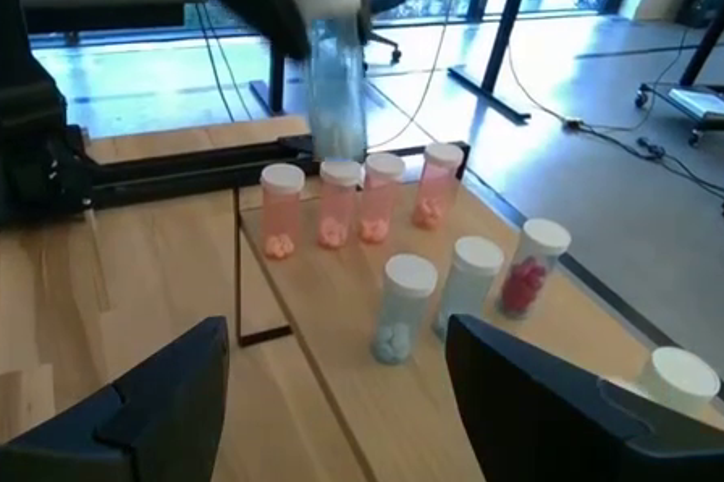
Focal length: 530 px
Q1. Project the fingertip-to-white round cap at column 409, row 269 vector onto the approach axis: how long is it? In millimeters, please.
A1. 152

Q2. Which side would I find the white round cap at column 409, row 269 on relative to my fingers, left or right?
A2. right

